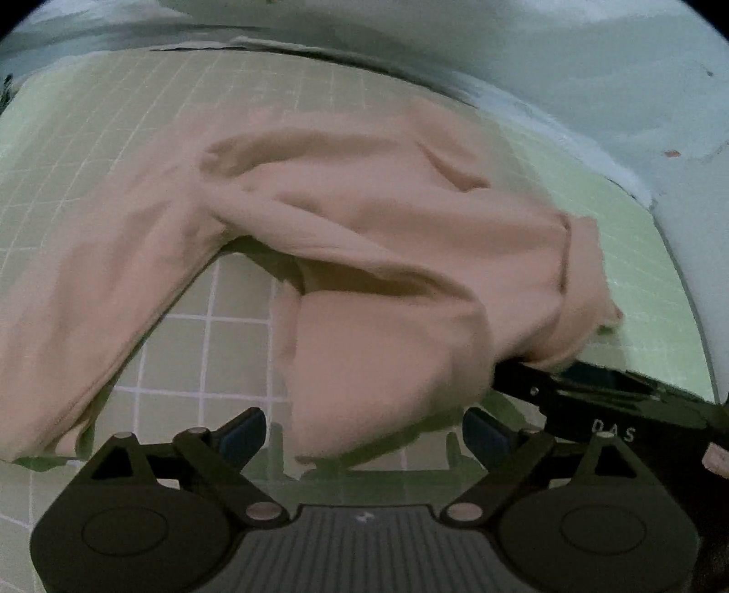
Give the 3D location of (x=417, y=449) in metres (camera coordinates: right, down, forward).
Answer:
(0.033, 0.066, 0.188)

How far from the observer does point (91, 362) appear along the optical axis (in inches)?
5.91

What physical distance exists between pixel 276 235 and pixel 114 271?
112mm

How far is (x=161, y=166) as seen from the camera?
8.37 inches

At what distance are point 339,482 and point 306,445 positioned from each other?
0.04m

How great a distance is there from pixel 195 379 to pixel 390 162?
0.714 feet

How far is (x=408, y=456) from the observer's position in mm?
185

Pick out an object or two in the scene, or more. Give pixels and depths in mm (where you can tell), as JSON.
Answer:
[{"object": "pale blue sheet", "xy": [592, 68]}, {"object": "green grid mat", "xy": [218, 346], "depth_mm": 179}, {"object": "crumpled peach garment", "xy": [364, 219], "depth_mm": 199}]

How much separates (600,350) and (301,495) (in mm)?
307

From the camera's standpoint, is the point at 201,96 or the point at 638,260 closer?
the point at 201,96

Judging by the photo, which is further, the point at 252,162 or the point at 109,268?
the point at 252,162

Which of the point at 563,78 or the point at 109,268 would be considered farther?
the point at 563,78

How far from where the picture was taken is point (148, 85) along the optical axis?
247mm

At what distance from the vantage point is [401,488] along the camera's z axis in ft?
0.58

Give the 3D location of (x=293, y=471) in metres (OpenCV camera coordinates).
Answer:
(-0.034, 0.071, 0.164)

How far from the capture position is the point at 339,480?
0.17m

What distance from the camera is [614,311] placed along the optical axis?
314mm

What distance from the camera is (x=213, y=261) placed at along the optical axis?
19.8 cm
